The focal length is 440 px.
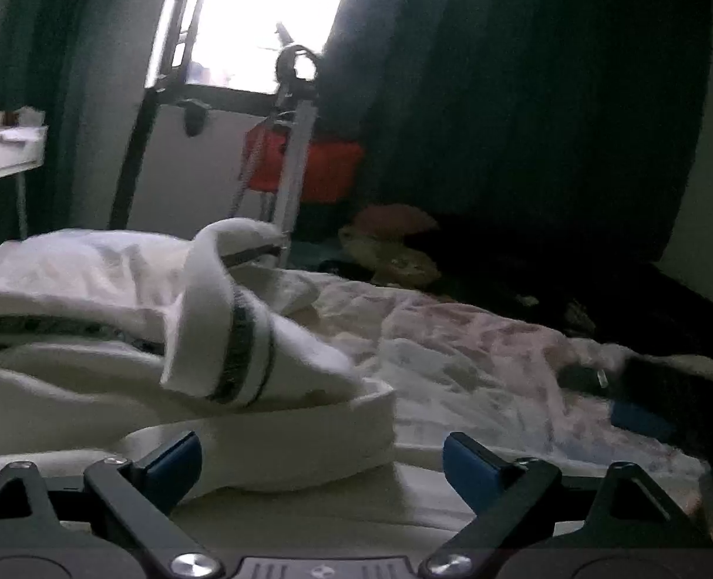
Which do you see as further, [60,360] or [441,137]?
[441,137]

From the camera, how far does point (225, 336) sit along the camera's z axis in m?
0.247

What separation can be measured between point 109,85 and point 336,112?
94.7cm

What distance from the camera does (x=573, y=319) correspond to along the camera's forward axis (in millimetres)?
1285

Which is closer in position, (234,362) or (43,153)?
(234,362)

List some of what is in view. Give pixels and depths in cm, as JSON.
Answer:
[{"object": "white garment", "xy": [44, 388], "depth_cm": 23.6}]

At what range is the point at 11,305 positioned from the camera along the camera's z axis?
0.266 metres

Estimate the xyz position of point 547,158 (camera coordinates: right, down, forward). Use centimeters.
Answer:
(75.5, -53.1, 156.8)

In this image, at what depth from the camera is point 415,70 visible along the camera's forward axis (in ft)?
4.779

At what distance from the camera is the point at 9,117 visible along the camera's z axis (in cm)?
116.0

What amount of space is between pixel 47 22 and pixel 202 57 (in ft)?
2.407

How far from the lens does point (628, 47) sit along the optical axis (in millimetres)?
1428

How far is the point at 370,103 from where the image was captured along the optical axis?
1489mm

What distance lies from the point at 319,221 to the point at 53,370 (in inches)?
47.72

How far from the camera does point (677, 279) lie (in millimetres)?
1620

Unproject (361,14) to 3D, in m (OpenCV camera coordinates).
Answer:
(0.038, -1.007, 1.377)

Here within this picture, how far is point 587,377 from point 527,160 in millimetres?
1208

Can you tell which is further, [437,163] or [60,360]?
[437,163]
